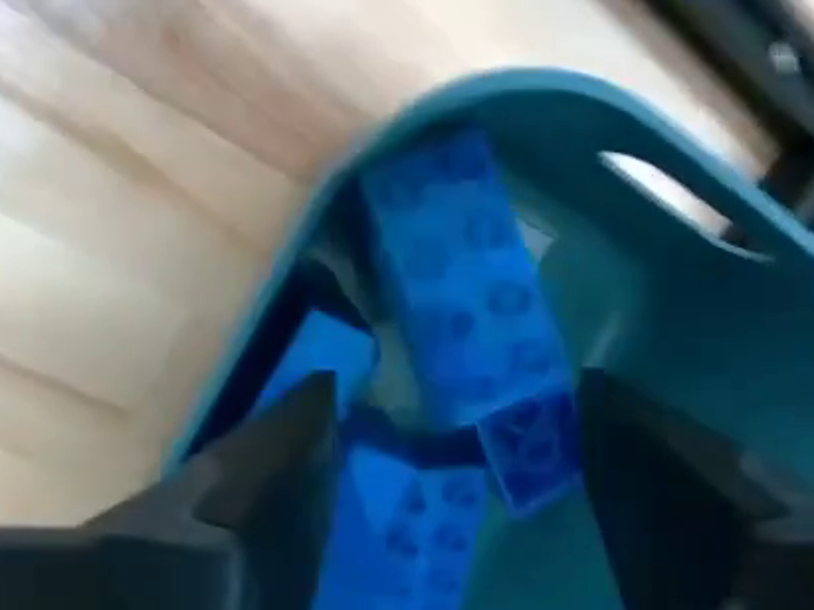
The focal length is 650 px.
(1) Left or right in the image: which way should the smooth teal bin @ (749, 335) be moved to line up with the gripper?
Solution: left
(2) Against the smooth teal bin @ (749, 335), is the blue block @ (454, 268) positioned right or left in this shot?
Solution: left
